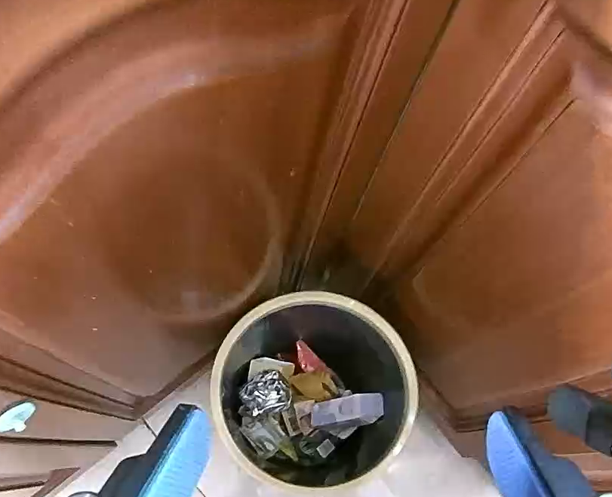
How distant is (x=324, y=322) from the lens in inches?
23.21

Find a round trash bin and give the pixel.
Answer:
(228,353)

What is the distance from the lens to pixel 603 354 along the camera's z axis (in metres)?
0.323

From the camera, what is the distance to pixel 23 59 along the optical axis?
0.103 metres

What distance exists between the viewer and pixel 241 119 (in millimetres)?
223

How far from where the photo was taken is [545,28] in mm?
213

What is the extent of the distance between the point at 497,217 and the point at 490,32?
0.509ft

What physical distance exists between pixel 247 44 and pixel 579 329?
332 millimetres

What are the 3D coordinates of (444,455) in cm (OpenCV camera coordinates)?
(23.0, 34.7, 70.5)

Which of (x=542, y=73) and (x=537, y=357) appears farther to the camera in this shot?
(x=537, y=357)

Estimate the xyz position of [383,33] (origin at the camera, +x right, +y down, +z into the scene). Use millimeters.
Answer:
(40, -119, 235)

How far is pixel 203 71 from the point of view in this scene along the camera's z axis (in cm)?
16.9

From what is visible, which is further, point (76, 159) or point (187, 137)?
point (187, 137)

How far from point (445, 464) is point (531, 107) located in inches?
25.24

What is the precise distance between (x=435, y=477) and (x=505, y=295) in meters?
0.450

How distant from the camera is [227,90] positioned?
0.636ft

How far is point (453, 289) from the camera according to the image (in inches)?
18.28
